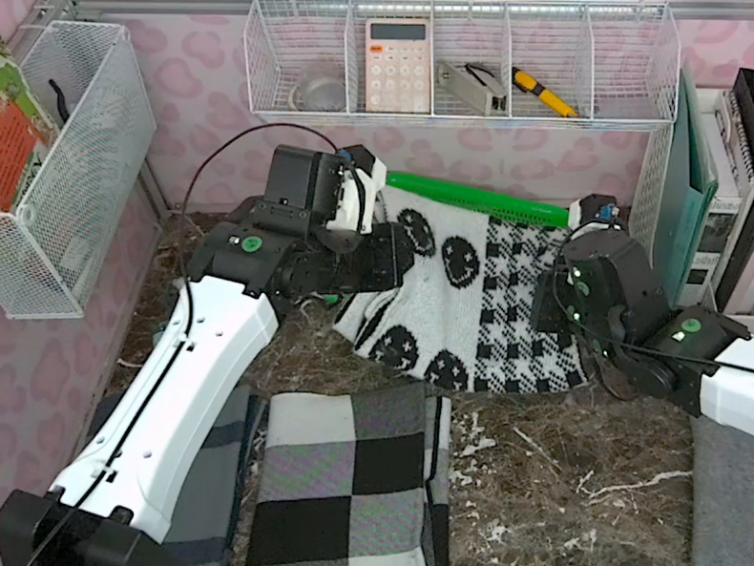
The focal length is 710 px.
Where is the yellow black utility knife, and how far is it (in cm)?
(554, 102), 99.5 cm
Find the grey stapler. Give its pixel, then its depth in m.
(488, 95), 0.909 m
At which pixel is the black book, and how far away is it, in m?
(747, 92), 0.935 m
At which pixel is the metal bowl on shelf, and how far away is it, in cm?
(316, 94), 96.3 cm
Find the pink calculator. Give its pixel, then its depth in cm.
(398, 49), 96.4 cm
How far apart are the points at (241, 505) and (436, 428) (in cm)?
26.3
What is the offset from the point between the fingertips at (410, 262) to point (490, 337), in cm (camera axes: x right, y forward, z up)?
9.0, 4.7, -8.8
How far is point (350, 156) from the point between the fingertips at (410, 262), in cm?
14.4
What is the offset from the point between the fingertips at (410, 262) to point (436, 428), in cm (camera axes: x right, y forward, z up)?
2.3, 15.5, -22.0
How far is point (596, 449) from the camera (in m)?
0.949
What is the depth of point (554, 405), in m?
0.991
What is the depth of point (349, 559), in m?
0.840
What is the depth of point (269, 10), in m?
0.954
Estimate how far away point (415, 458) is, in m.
0.921
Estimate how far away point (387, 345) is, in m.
0.779
